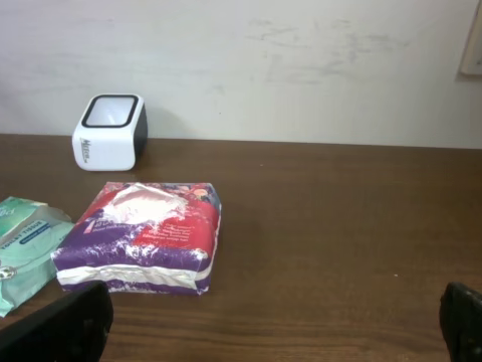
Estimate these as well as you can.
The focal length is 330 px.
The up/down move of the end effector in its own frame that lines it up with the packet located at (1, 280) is 4.5in down.
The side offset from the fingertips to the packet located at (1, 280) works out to 8.8in left.
